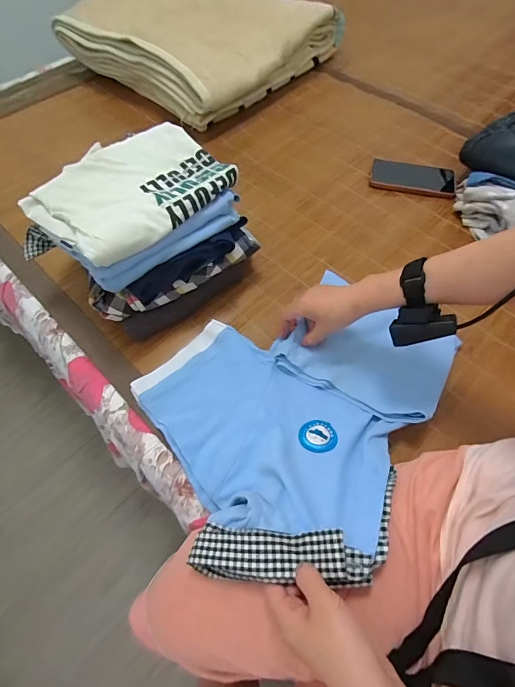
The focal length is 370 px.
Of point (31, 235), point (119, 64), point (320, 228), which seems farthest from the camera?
point (119, 64)

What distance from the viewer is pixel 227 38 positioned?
0.83 m

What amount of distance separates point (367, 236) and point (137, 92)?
2.346 ft

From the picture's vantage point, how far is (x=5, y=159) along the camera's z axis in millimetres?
762

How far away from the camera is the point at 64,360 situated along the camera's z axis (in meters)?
0.57

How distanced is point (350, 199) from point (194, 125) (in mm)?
394

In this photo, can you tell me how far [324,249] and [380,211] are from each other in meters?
0.15

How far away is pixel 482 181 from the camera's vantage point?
0.66m

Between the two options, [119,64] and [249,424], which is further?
[119,64]

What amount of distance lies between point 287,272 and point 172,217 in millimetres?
230

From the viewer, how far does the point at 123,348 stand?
0.58 meters

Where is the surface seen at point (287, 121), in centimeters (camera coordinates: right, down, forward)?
(6.8, -50.5, 85.2)

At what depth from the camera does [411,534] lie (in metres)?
0.36

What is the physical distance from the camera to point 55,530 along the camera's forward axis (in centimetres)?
87.5

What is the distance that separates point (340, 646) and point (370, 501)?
138 mm

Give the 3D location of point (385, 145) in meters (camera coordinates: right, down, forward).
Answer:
(0.271, -0.418, 0.793)

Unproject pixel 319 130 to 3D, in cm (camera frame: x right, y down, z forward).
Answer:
(13.7, -46.8, 82.4)

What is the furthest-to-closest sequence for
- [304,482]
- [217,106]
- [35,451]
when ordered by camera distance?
[35,451], [217,106], [304,482]

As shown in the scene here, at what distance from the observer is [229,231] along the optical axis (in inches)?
21.51

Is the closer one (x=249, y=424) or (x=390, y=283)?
(x=390, y=283)

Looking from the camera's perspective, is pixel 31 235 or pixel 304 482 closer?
pixel 304 482

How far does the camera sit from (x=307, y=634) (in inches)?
11.24

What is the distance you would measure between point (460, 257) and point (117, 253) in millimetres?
382
